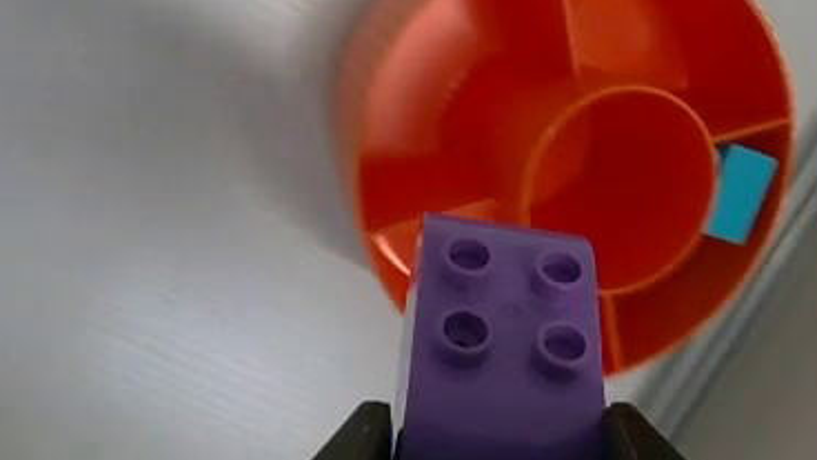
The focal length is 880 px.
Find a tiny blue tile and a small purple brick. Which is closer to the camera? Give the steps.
Tiny blue tile: at (749, 172), depth ~ 29.6 cm
Small purple brick: at (502, 361), depth ~ 13.8 cm
Compare the depths: 13.8 < 29.6
Closer: small purple brick
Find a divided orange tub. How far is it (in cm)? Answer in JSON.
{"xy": [556, 76], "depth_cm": 27.1}
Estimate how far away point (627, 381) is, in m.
0.435
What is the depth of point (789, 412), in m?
0.439
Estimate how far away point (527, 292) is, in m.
0.146
